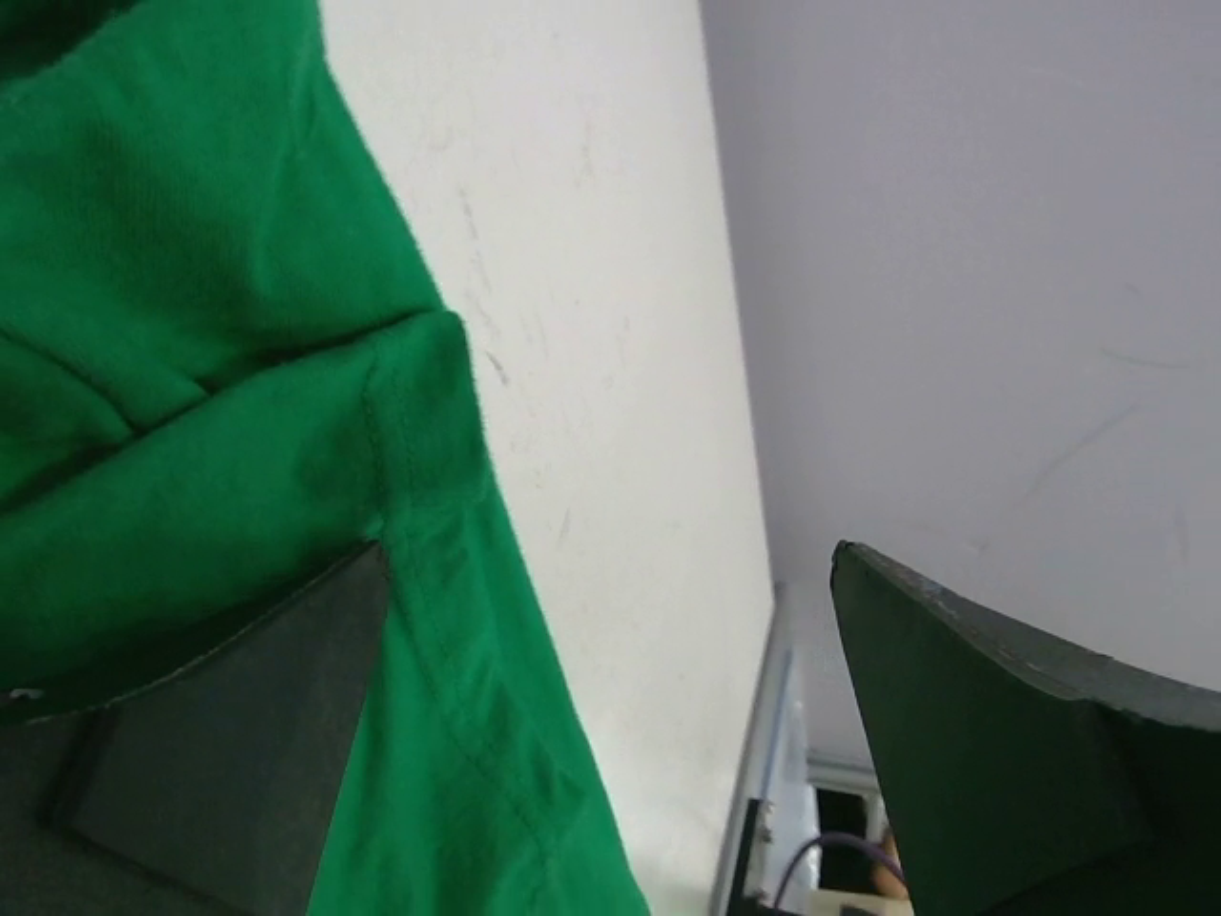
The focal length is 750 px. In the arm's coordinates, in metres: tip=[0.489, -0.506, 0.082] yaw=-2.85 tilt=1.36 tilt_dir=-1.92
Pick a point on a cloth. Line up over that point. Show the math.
Cloth: at (239, 405)
Where the gripper would land: (424, 551)
Offset right in the image ≈ -0.049 m
Offset up in the image ≈ 0.027 m
Image right, in the arm's axes = (cos(yaw), sin(yaw)) = (cos(-2.85), sin(-2.85)) = (-0.958, -0.287)
Image up, in the arm's axes = (-sin(yaw), cos(yaw)) = (0.287, -0.958)
Move = offset right × image right + offset up × image up = -0.049 × (-0.958, -0.287) + 0.027 × (0.287, -0.958) = (0.055, -0.012) m
Goal = tip + move = (0.489, -0.506) + (0.055, -0.012) = (0.544, -0.518) m
Length of the move = √(0.055² + (-0.012)²) = 0.056 m
Already lined up (within 0.02 m)? 0.056 ≥ 0.02, so no
